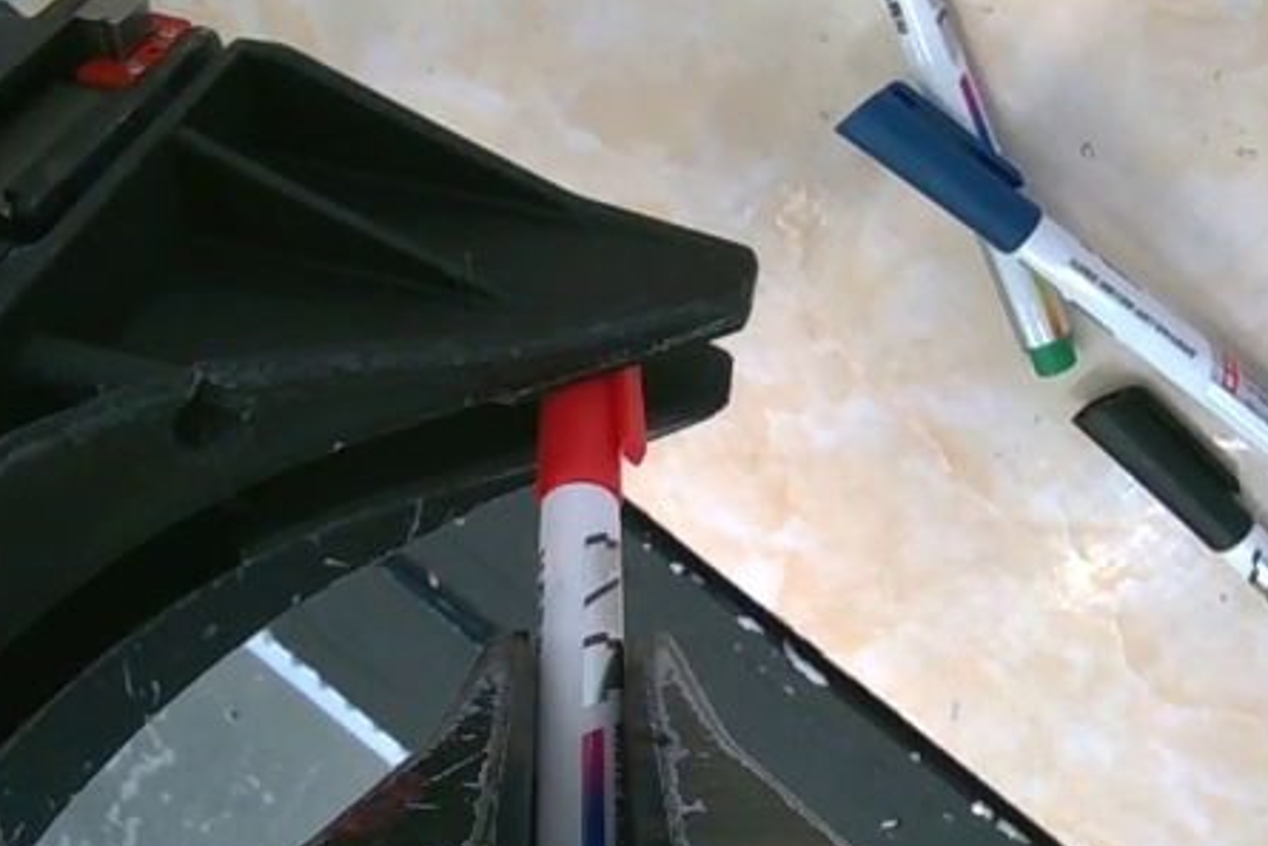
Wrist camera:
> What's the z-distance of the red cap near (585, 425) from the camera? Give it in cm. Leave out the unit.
16
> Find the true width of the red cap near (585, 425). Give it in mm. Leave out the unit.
14
